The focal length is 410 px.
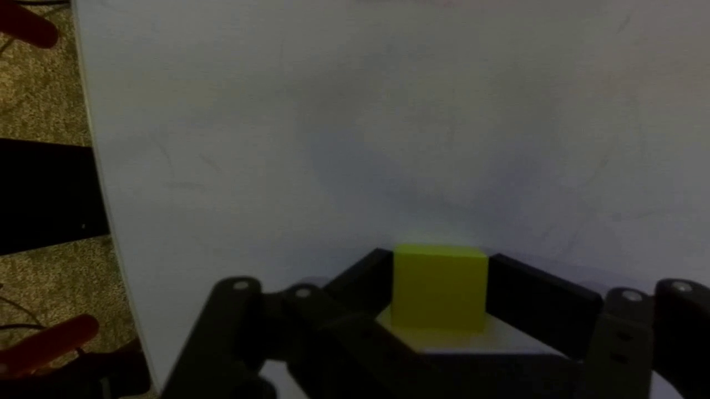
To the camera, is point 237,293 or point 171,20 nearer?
point 237,293

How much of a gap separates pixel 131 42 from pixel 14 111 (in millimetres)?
1036

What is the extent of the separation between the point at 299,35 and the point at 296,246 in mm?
81

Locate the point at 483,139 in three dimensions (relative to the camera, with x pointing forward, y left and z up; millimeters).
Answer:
(151, -47, 23)

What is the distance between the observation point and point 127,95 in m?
0.158

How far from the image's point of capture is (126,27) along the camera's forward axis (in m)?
0.156

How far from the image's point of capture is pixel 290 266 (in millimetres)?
159

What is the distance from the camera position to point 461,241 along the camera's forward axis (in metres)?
0.154

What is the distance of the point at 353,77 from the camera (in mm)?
153

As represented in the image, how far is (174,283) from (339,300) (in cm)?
7.3

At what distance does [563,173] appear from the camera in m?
0.150

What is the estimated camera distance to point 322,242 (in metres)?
0.157

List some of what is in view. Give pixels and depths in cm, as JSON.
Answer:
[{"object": "yellow block", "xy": [440, 291], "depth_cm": 14.4}]

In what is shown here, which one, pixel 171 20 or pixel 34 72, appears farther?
pixel 34 72

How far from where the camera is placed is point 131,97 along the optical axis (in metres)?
0.158

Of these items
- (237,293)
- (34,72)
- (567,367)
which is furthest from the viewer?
(34,72)

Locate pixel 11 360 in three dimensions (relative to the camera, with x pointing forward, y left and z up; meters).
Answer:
(0.244, 0.207, -0.095)
